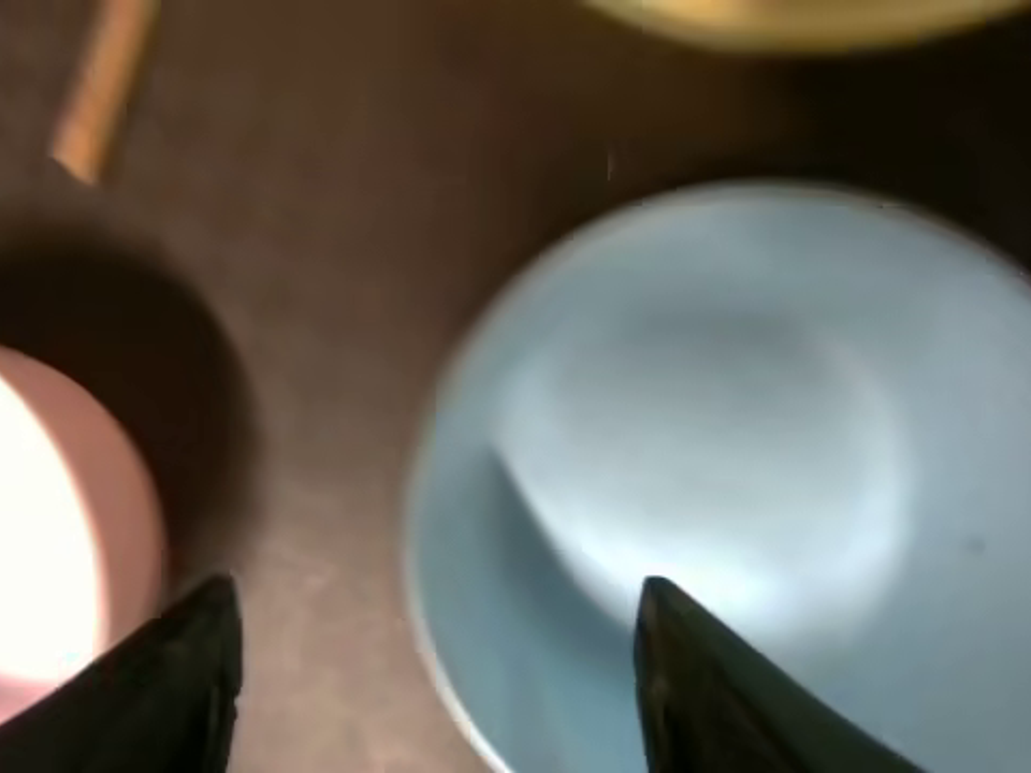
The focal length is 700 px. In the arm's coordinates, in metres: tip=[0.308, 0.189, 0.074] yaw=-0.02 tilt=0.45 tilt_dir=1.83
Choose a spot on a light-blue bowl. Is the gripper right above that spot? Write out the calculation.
Light-blue bowl: at (931, 602)
Going straight down, the gripper lands at: (463, 549)
Offset right in the image ≈ 0.098 m
Offset up in the image ≈ -0.010 m
Image right, in the arm's axes = (cos(yaw), sin(yaw)) = (cos(-0.02), sin(-0.02)) = (1.000, -0.020)
Image up, in the arm's axes = (-sin(yaw), cos(yaw)) = (0.020, 1.000)
Move = offset right · image right + offset up · image up = 0.098 · (1.000, -0.020) + (-0.010) · (0.020, 1.000) = (0.098, -0.012) m
New position = tip + move = (0.308, 0.189) + (0.098, -0.012) = (0.406, 0.177) m
Distance to move = √(0.098² + (-0.012)²) = 0.099 m
Lined up (within 0.02 m)? 0.099 ≥ 0.02, so no
